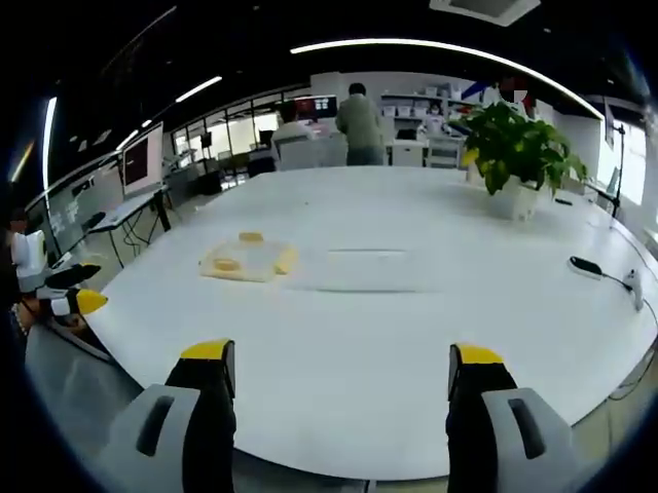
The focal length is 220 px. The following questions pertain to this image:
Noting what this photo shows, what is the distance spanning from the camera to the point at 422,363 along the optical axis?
0.20 m

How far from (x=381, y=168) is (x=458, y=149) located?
2.23m

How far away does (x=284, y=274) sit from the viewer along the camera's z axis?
0.35m

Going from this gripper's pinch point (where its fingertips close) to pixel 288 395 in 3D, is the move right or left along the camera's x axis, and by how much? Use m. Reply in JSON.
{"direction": "left", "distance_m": 0.059}

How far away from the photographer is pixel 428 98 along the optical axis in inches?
164.33

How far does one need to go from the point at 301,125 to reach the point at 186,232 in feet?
6.33

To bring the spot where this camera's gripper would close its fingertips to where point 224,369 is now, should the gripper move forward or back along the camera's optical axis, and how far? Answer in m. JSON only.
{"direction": "back", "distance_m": 0.051}

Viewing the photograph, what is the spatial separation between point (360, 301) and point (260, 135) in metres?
5.66

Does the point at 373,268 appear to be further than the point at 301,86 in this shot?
No

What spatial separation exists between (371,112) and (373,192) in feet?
6.73

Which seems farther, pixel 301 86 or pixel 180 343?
pixel 301 86

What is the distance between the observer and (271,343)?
0.23m

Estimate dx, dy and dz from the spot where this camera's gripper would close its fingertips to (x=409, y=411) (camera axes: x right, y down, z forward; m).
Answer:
(0.055, 0.093, 0.025)

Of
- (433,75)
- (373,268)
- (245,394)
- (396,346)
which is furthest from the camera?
(433,75)

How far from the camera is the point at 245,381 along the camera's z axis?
18.9 centimetres

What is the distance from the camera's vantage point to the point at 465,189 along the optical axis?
0.70 m

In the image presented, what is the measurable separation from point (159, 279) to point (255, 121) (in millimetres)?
6370

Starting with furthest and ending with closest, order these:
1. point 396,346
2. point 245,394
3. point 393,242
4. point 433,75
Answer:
point 433,75
point 393,242
point 396,346
point 245,394

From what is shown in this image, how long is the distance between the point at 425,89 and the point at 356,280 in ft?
19.87

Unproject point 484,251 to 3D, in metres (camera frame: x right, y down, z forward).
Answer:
(0.288, 0.001, 0.356)

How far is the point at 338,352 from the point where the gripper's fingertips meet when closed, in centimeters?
10.9

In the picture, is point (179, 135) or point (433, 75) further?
point (179, 135)

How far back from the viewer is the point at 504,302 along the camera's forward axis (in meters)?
0.24

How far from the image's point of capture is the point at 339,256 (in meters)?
0.38

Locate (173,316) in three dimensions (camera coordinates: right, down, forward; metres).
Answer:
(-0.265, 0.107, 0.268)

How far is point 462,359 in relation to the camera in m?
0.08

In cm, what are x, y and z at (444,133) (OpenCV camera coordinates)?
(216.4, -237.2, 354.7)
